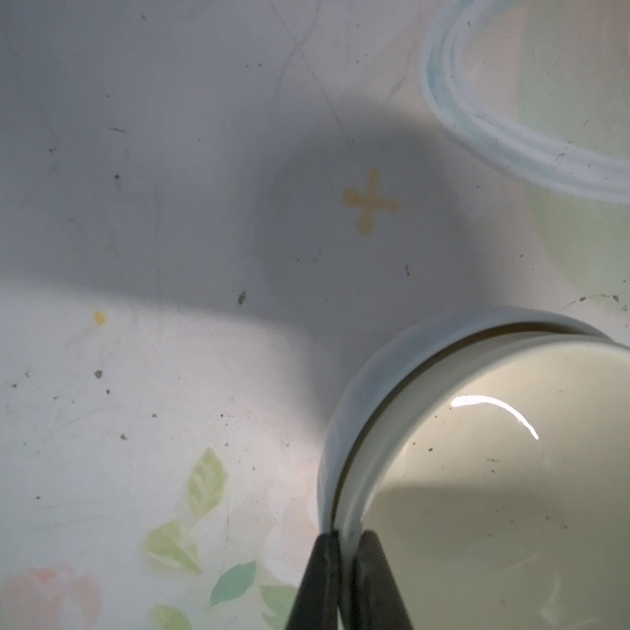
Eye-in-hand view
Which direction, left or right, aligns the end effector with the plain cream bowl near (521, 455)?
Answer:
right
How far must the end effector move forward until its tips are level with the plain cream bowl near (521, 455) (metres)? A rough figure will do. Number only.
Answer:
0.04
